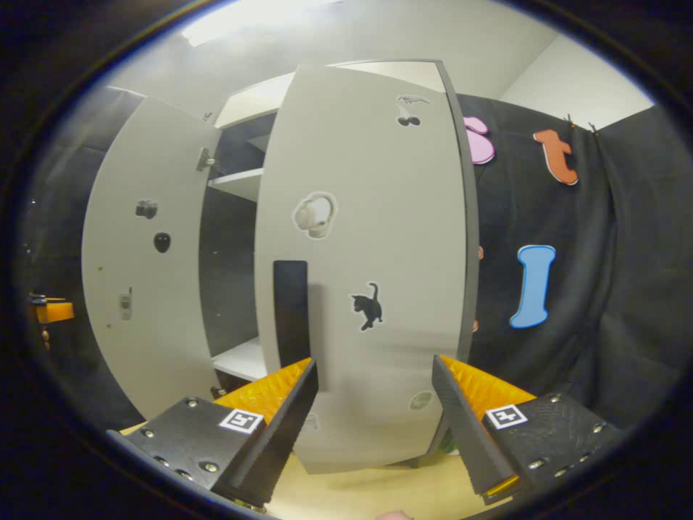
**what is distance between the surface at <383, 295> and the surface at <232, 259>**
469 mm

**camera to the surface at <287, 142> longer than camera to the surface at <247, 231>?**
no

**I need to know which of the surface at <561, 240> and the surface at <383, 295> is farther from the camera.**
the surface at <561, 240>

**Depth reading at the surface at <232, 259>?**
566 mm

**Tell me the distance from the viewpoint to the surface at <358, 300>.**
256 mm

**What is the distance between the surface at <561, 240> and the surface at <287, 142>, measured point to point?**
853 mm

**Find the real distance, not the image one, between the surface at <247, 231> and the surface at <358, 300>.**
497 mm

